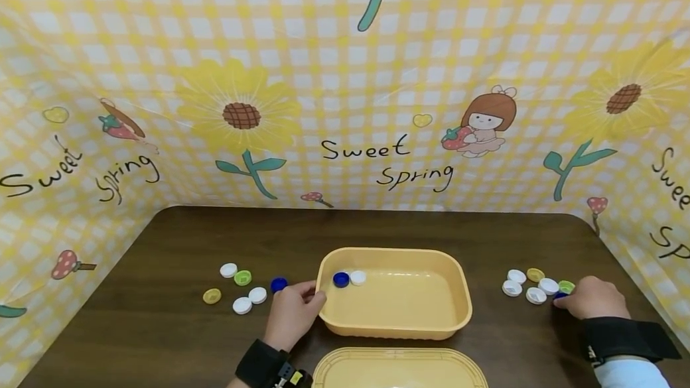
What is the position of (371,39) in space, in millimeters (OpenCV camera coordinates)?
(35, -227, 427)

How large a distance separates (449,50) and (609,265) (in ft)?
1.834

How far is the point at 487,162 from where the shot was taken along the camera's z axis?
2.049 feet

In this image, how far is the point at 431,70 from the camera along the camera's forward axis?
0.474m

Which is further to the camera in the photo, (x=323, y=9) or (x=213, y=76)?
(x=213, y=76)

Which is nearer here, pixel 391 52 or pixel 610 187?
pixel 391 52

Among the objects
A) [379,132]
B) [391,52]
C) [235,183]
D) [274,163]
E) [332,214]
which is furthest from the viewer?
[332,214]

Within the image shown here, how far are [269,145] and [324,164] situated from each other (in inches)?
4.17

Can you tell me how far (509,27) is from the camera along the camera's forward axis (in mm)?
440

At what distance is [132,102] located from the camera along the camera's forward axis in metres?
0.497

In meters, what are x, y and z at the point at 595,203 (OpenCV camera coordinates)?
(0.539, 0.023, 0.685)

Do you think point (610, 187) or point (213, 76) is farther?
point (610, 187)

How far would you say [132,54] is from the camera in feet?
1.457

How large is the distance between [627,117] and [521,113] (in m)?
0.195

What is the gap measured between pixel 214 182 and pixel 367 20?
44.8 centimetres

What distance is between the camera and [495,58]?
47.4 centimetres

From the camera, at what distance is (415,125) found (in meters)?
0.546

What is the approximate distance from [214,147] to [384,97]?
1.013ft

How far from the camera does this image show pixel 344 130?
54.7 cm

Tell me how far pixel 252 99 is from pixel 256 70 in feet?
0.170

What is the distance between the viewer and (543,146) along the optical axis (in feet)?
1.949

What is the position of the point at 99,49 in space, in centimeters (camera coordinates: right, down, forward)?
(-33.2, -21.7, 44.3)

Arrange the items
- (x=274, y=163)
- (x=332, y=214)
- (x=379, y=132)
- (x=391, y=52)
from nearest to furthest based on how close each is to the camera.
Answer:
(x=391, y=52) → (x=379, y=132) → (x=274, y=163) → (x=332, y=214)
